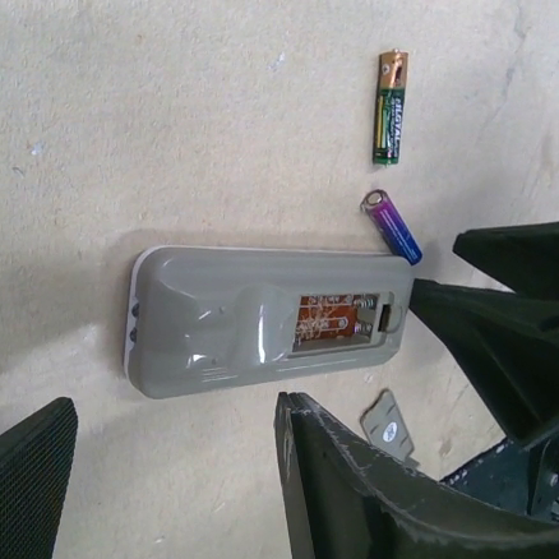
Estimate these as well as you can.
Suppose a hand presses on the camera-view right side of the little purple stick battery at <378, 207> and shoves it sideways; will the little purple stick battery at <378, 207> go away from the gripper or toward the gripper?
toward the gripper
If you spun the picture half a turn, which of the little purple stick battery at <378, 207> or the little dark stick battery at <393, 60> would sit lower in the frame?
the little dark stick battery
To approach the little dark stick battery at <393, 60> from its side facing toward the gripper, should you come in from the left or right, in the camera's view?
left
